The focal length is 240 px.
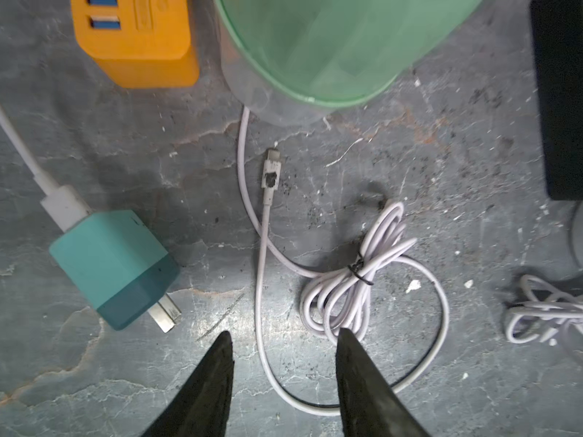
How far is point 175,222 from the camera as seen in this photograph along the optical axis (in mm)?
147

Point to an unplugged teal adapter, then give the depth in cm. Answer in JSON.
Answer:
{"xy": [114, 265], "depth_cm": 10.6}

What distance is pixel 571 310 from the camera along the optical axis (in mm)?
210

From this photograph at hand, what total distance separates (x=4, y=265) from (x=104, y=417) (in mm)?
98

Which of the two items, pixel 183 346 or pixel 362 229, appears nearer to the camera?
pixel 183 346

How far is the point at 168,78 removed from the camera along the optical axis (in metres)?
0.13

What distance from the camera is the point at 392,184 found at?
0.593 ft

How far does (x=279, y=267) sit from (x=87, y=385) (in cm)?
12.7

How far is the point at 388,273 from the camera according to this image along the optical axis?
0.18 metres

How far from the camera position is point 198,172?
14.8 centimetres

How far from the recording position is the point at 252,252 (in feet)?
0.52

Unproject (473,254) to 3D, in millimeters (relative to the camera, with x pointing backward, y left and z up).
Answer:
(-204, -147, -27)

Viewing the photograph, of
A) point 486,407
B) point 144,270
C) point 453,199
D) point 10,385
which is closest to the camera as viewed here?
point 144,270

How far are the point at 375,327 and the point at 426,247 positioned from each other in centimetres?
6.9

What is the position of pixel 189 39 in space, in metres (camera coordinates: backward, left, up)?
(-0.114, 0.050, 0.081)

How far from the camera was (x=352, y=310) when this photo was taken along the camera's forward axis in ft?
0.49

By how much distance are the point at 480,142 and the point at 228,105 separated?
0.642ft

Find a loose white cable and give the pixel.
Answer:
[270,170]

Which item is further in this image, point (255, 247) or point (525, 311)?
point (525, 311)
